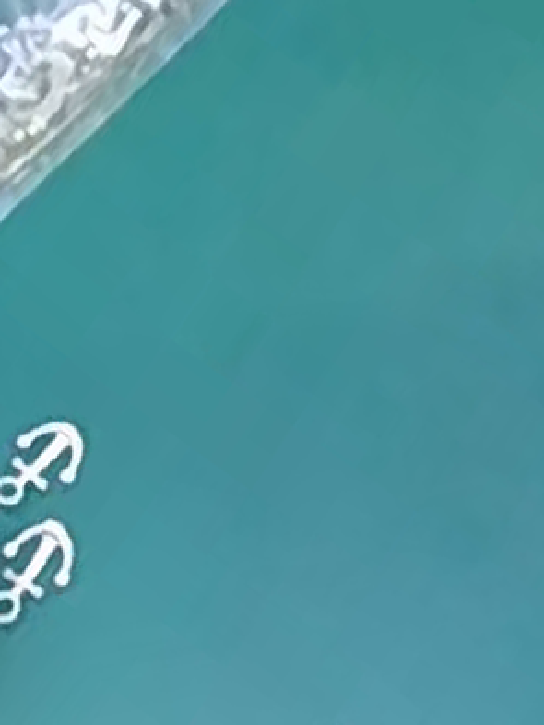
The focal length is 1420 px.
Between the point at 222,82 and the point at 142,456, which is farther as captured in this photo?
the point at 222,82

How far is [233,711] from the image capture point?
0.324 meters

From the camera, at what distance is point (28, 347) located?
0.364 m

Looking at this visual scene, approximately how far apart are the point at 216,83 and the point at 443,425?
0.384 ft

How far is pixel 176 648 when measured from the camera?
1.084ft

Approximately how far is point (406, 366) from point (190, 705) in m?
0.098

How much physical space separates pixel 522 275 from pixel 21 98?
14.2 centimetres

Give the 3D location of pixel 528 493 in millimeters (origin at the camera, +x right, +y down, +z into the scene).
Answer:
(62, 31, 347)

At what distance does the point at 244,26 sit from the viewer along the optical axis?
1.324ft

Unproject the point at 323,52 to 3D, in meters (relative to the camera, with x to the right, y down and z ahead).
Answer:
(0.015, -0.089, 0.403)

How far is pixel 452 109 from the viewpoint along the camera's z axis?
0.398 meters

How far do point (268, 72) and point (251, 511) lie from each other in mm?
128

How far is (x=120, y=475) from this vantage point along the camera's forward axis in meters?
0.348

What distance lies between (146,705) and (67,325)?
0.096 meters

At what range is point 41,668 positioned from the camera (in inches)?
12.87

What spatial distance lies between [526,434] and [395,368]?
0.037 metres

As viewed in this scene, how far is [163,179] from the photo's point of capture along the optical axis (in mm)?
384

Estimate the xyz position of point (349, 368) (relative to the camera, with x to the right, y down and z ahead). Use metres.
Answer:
(0.020, 0.001, 0.364)

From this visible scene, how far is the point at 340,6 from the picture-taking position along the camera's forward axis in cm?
41.0
